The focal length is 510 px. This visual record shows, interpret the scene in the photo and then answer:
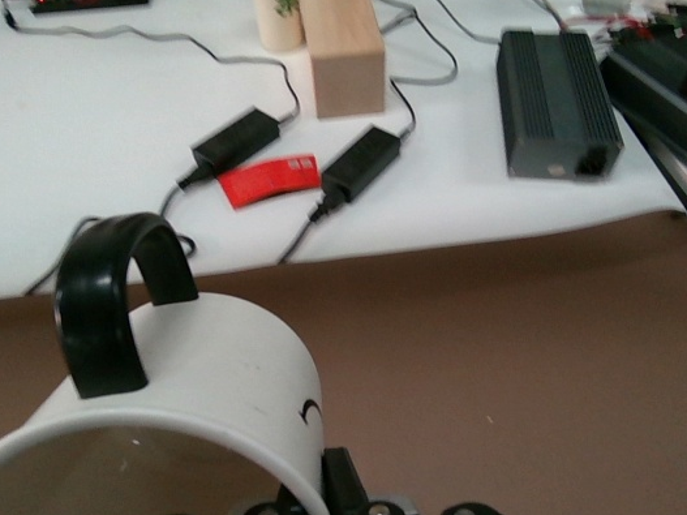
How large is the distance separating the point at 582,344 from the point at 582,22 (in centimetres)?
62.9

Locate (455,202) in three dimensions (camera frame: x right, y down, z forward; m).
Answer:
(0.131, -0.063, 0.590)

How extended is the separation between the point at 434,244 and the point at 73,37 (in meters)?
0.705

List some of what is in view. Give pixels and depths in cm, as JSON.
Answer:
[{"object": "cup", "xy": [185, 411], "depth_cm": 11.4}]

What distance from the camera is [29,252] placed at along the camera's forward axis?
0.563 m

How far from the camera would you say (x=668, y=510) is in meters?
0.368

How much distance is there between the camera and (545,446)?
0.403 metres

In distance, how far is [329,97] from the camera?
668 mm

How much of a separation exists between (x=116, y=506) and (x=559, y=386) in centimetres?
37.8

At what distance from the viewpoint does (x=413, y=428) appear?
16.44 inches

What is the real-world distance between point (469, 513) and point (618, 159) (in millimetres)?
631

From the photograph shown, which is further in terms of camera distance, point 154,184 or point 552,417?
point 154,184

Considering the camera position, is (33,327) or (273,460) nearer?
(273,460)

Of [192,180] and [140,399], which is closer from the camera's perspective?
[140,399]

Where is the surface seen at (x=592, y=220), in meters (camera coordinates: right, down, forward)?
(0.282, -0.041, 0.564)

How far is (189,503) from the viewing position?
0.626 feet

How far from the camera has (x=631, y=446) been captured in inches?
15.75

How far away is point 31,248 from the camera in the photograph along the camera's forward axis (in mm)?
567
